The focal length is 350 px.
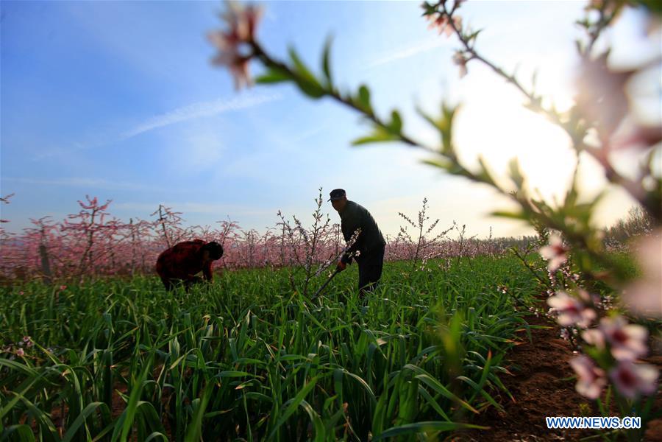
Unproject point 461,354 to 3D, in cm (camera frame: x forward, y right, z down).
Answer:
(242, 91, 93)

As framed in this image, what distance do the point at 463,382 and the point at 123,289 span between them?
20.3 feet

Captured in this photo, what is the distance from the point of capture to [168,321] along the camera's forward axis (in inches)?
174

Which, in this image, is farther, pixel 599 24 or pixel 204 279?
pixel 204 279

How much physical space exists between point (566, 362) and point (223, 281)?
5781mm

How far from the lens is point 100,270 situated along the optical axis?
1338 centimetres

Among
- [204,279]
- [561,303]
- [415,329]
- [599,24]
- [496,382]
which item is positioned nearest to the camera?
[599,24]

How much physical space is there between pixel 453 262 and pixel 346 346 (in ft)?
29.6

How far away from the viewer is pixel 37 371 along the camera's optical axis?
237 cm

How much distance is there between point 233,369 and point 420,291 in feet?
12.7

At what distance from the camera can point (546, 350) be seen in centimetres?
352

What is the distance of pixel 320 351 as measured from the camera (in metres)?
2.83

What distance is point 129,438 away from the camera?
214 cm

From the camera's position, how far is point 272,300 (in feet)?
17.3

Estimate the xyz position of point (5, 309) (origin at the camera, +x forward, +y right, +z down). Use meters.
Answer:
(4.64, -4.35, 1.18)

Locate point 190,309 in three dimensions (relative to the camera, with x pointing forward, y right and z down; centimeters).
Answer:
(405, -164, 103)

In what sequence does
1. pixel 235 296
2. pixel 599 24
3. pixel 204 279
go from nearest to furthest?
pixel 599 24 → pixel 235 296 → pixel 204 279

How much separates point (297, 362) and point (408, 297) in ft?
8.63

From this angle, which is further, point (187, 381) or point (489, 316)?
point (489, 316)

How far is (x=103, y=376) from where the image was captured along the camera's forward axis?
2395mm

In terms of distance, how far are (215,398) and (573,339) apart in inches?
96.7

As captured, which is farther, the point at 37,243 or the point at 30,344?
the point at 37,243

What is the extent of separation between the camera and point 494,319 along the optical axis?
3781 millimetres
